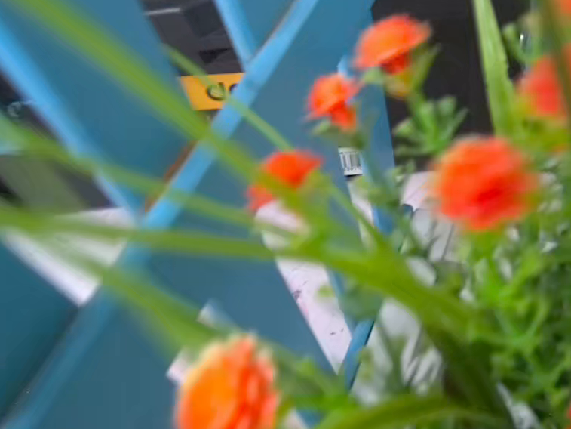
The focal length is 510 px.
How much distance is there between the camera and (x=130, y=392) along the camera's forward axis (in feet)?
0.314

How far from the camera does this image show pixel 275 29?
4.71 inches

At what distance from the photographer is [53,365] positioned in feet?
0.278

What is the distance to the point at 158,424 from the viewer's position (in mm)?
106

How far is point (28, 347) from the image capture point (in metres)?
0.083

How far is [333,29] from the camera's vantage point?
5.23 inches
